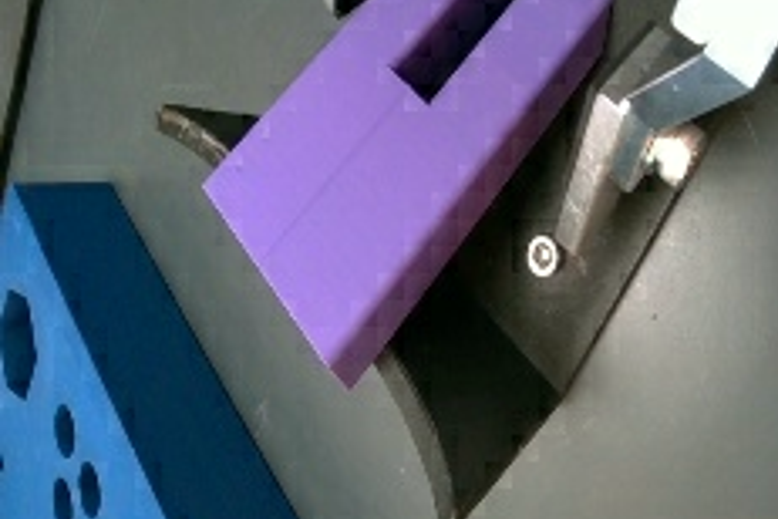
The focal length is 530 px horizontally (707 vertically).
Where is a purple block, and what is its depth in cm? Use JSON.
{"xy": [362, 183], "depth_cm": 12.7}
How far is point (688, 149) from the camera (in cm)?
14.1
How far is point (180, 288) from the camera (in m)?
0.274
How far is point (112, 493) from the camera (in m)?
0.219
